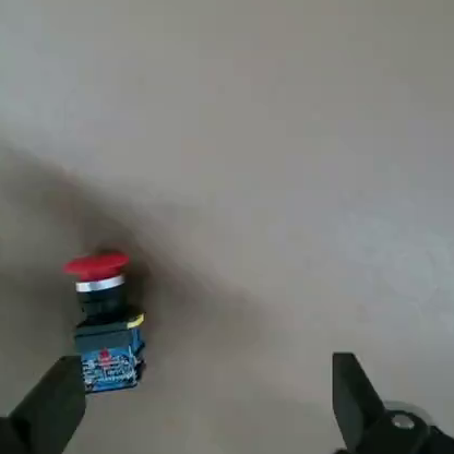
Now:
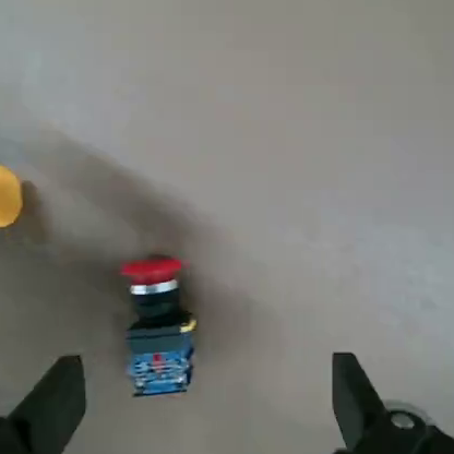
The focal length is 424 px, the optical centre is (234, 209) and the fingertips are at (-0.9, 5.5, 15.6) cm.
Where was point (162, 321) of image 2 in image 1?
[108, 317]
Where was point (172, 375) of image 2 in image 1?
[121, 371]
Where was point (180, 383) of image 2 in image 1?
[129, 379]
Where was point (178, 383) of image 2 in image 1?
[127, 379]
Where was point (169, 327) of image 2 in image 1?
[116, 323]
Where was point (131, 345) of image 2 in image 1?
[77, 343]
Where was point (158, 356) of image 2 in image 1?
[105, 353]
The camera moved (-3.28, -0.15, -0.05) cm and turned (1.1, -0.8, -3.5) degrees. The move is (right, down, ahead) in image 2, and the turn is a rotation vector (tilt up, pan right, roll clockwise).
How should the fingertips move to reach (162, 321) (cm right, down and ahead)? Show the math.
In image 1: (108, 317)
Lens distortion: small
With the camera's turn undone = (108, 317) rotated by (-1.1, 0.8, 3.5) degrees = (107, 317)
Parallax in x = 107 - 162 = -55 px
Pixels from centre = 107 - 234 = -127 px
Depth = (focal length · move right - pixels from centre · move ahead) / parallax = (424 · (-3.28) - (-127) · (-0.05)) / (-55) = (-1390.72 - 6.35) / (-55) = -1397.07 / (-55) = 25.4 cm
Right of the camera = (x - centre x) · depth / focal length = (162 - 234) · 25.4 / 424 = -4.3 cm
Down from the camera = (y - centre y) · depth / focal length = (321 - 209) · 25.4 / 424 = 6.7 cm
Offset = (right, down, depth) - fingertips = (-4.3, 6.7, 25.4) - (-0.9, 5.5, 15.6) = (-3.4, 1.2, 9.8) cm
Between the fingers? no
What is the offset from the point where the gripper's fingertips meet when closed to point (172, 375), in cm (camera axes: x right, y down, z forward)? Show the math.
In image 1: (121, 371)
Lens distortion: small
With the camera's turn undone = (121, 371) rotated by (-1.1, 0.8, 3.5) degrees = (117, 373)
Parallax in x = 117 - 172 = -55 px
Pixels from centre = 117 - 234 = -117 px
Depth = (focal length · move right - pixels from centre · move ahead) / parallax = (424 · (-3.28) - (-117) · (-0.05)) / (-55) = (-1390.72 - 5.85) / (-55) = -1396.57 / (-55) = 25.4 cm
Right of the camera = (x - centre x) · depth / focal length = (172 - 234) · 25.4 / 424 = -3.7 cm
Down from the camera = (y - centre y) · depth / focal length = (375 - 209) · 25.4 / 424 = 9.9 cm
Offset = (right, down, depth) - fingertips = (-3.7, 9.9, 25.4) - (-0.9, 5.5, 15.6) = (-2.8, 4.4, 9.8) cm
Between the fingers? no
